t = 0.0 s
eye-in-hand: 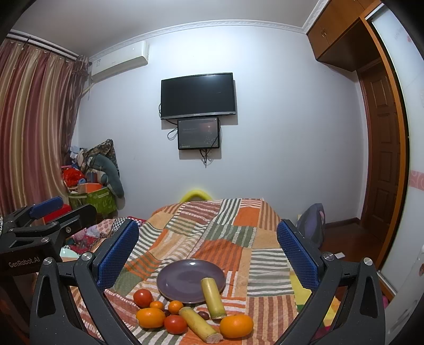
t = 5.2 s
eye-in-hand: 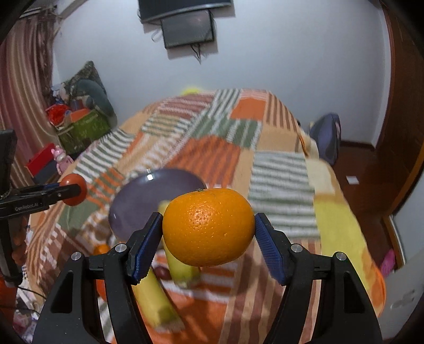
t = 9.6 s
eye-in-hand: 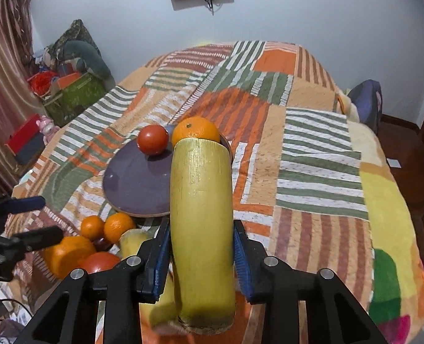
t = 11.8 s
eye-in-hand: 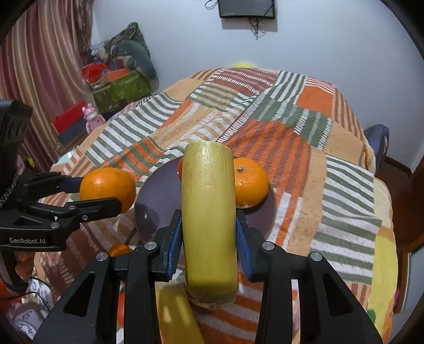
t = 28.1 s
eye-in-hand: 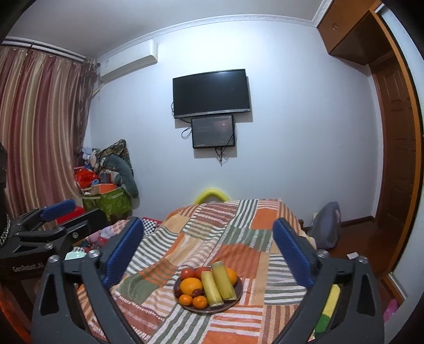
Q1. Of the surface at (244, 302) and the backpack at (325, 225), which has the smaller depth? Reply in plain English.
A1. I'd say the surface at (244, 302).

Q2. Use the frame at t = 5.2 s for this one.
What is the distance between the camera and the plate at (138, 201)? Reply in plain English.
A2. Depth: 0.30 m.

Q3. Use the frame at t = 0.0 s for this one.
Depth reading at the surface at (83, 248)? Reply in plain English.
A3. Around 0.74 m.

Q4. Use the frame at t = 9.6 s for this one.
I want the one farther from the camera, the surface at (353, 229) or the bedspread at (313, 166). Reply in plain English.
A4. The bedspread at (313, 166) is the farther one.

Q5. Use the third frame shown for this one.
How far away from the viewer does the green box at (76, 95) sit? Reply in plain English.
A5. Around 1.13 m.

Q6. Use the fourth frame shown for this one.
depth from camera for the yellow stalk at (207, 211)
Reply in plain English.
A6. Somewhere near 0.09 m.

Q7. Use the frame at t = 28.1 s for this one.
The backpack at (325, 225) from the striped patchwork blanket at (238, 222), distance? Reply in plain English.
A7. Around 1.05 m, point to point.

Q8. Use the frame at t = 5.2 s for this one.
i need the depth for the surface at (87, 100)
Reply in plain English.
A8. Estimated at 1.14 m.

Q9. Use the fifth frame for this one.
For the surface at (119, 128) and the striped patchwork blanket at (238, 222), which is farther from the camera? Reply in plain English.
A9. The surface at (119, 128) is the farther one.

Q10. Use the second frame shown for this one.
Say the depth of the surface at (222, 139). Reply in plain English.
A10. Maybe 0.43 m.

